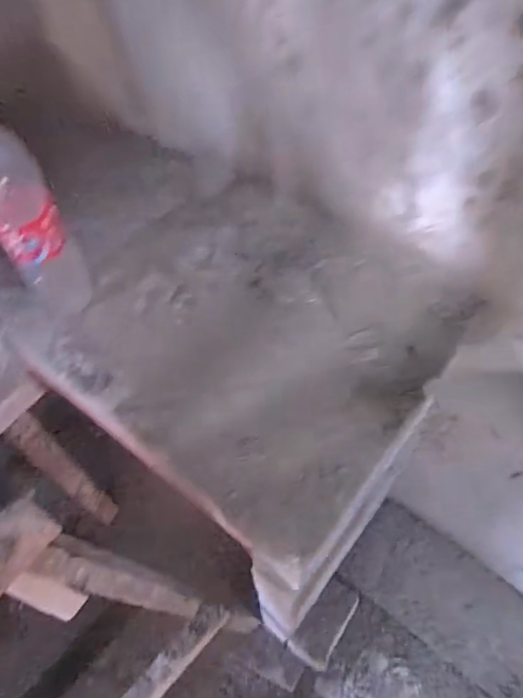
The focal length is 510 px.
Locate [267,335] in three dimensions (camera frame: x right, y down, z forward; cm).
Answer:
(0.8, -1.9, 76.3)

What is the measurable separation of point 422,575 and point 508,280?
98.9cm

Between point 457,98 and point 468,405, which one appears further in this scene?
point 468,405

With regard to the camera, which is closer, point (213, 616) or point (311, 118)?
point (311, 118)

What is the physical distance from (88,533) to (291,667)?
0.681m

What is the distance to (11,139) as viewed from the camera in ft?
2.079

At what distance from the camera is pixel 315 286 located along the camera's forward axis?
0.834 m

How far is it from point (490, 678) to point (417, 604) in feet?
0.781

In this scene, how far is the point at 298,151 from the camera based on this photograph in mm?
833

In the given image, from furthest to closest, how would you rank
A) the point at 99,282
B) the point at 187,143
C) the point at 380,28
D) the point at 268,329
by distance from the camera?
the point at 187,143
the point at 99,282
the point at 268,329
the point at 380,28

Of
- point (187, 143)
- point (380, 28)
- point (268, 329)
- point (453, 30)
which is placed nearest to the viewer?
point (453, 30)

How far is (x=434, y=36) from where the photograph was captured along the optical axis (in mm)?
604

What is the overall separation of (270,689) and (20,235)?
1.258m

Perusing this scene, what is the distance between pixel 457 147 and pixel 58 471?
1.199 metres

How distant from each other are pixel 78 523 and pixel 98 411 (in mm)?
878

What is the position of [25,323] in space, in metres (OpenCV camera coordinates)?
(-0.403, -0.043, 0.855)

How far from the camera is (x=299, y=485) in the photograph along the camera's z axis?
648 mm

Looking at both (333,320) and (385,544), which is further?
(385,544)

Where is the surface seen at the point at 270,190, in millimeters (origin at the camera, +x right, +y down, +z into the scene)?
(14, -274, 907)

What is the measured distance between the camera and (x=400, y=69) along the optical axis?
656mm

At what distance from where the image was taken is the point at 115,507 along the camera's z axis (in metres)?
1.534

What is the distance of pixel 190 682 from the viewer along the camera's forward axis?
1.322 metres

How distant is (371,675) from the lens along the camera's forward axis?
1325 mm
